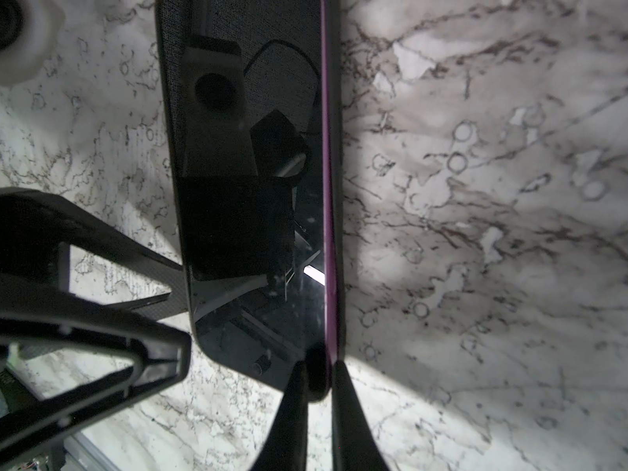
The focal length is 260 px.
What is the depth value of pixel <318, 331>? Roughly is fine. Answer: 10 centimeters
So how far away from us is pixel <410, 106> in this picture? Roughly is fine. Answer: 8 centimeters
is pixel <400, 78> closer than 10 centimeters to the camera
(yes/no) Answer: yes
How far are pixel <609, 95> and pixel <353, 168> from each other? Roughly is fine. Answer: 7 centimeters
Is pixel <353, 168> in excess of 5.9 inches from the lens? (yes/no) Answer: no
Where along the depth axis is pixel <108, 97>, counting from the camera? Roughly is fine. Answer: 13 centimeters
